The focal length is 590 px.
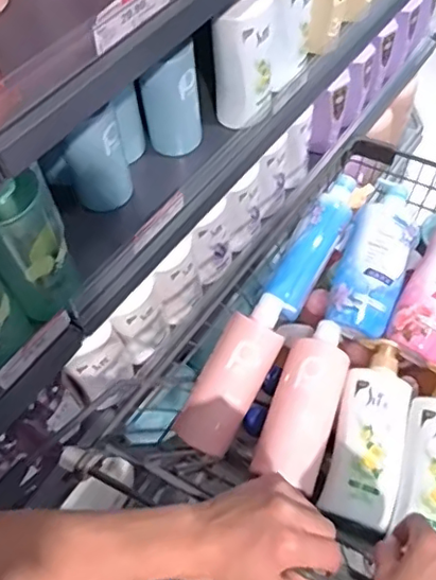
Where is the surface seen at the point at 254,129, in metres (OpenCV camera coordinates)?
(0.056, -0.249, 0.887)

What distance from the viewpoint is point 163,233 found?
32.25 inches

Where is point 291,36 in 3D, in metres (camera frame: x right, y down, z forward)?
(0.110, -0.381, 0.846)

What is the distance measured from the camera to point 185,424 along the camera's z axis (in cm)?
80.2

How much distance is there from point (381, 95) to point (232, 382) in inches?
36.10

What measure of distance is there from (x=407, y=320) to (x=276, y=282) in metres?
0.190

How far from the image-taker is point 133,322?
95.7 centimetres

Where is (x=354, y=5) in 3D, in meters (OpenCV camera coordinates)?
(0.231, -0.481, 0.944)

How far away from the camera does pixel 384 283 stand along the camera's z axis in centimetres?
82.8

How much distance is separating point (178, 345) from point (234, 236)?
8.91 inches

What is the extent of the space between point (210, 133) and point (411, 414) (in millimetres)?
495

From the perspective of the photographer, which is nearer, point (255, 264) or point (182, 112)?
point (182, 112)

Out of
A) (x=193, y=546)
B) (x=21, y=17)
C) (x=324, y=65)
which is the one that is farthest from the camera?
(x=324, y=65)

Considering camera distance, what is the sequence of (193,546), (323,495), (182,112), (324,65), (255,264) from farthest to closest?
(255,264)
(324,65)
(182,112)
(323,495)
(193,546)

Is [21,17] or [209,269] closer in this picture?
[21,17]

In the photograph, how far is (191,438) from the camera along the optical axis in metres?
0.801

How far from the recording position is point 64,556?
0.430 m

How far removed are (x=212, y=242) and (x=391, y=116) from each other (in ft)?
2.408

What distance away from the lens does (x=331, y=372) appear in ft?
2.539

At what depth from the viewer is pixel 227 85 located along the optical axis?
82.2 centimetres

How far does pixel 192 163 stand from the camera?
0.897 m

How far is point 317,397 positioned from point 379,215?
274mm
